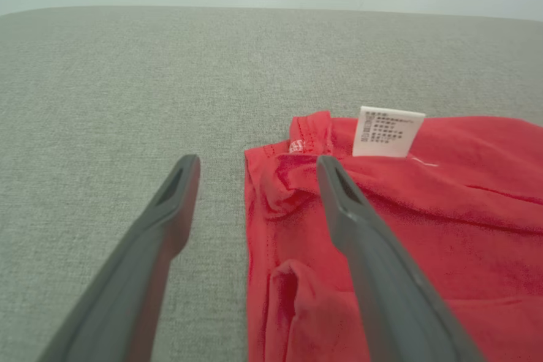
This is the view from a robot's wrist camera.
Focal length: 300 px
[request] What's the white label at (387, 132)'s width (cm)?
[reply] 2.9 centimeters
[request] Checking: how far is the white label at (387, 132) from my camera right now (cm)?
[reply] 14.0 centimeters
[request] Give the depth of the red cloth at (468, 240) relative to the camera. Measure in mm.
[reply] 146 millimeters
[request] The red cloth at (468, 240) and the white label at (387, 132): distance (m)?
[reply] 0.071 meters
